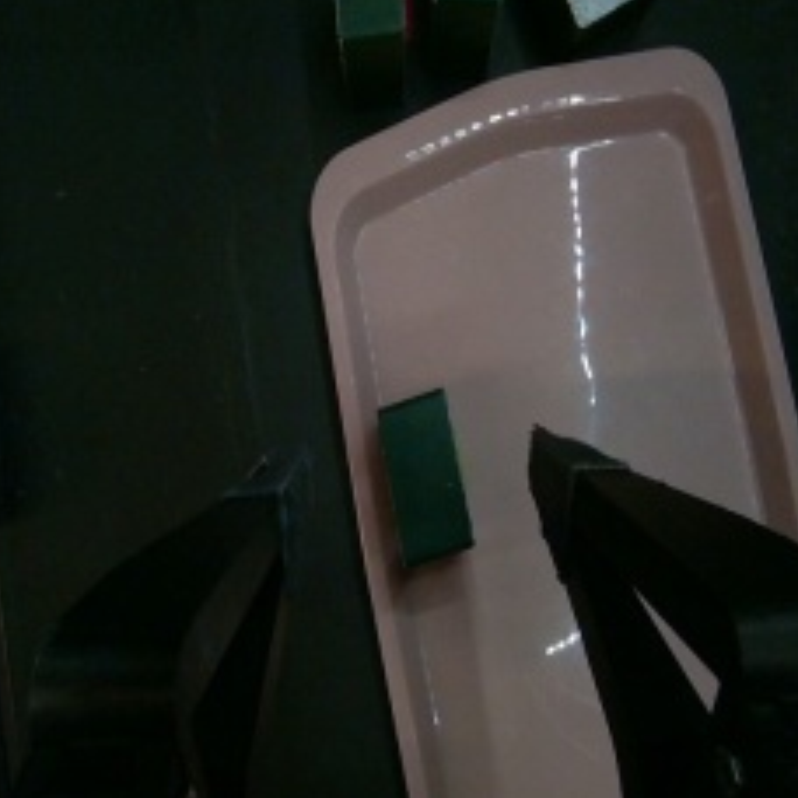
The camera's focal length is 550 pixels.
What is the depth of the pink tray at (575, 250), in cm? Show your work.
Physical span ≈ 14.9 cm
Edge pixels: (357, 500), (793, 417)
Span in pixels = sqrt((793 - 357)^2 + (500 - 417)^2) = 444 px
Depth = focal length * physical span / span in pixels = 550 * 14.9 / 444 = 18.5 cm
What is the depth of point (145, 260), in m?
0.196
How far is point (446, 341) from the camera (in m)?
0.196
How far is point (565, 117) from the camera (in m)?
0.193
